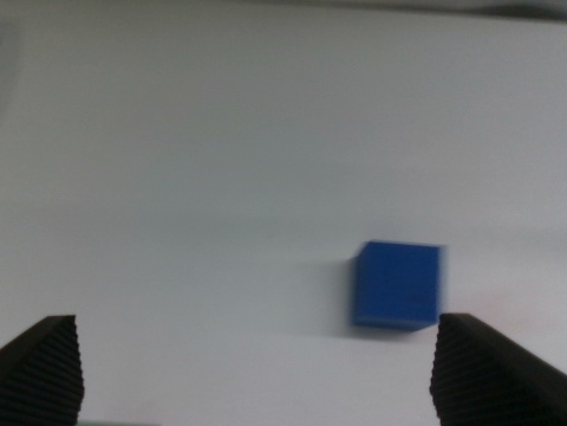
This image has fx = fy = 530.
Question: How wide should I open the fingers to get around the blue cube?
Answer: 5.3 cm.

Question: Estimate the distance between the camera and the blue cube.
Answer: 35.0 cm.

